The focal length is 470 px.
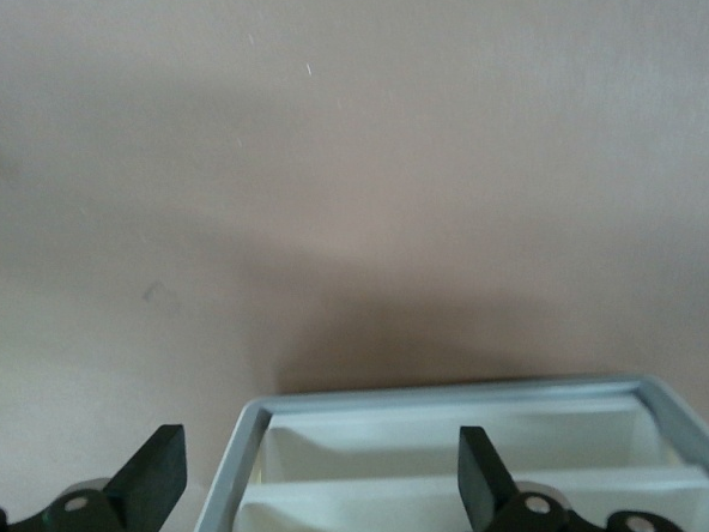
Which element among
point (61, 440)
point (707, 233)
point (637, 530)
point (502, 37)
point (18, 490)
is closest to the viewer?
point (637, 530)

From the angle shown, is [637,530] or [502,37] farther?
[502,37]

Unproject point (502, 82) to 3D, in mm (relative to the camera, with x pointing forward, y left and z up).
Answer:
(256, -81, 101)

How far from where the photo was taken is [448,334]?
31.6 centimetres

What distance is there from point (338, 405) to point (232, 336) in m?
0.09

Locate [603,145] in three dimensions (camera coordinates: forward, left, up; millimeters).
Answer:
(264, -141, 68)

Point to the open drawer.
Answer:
[444, 463]

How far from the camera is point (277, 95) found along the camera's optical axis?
26.8cm

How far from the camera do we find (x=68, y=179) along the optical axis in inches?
11.72

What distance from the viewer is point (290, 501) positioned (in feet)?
0.83

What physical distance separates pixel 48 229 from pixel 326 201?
0.631 ft

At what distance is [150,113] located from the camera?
27.8 centimetres

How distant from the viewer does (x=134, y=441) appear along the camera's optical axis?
1.232ft

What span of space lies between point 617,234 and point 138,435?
0.38 metres

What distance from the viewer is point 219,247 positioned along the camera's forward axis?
30.6 cm

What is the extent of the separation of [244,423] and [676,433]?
26.9 centimetres

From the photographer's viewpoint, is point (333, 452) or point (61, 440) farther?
point (61, 440)

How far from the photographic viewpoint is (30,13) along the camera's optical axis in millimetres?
263
